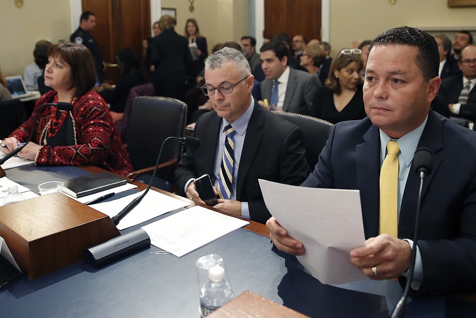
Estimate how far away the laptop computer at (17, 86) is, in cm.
578.5
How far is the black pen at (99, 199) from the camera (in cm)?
176.1
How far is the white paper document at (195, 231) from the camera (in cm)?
150.0
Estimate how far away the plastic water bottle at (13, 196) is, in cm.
171.2
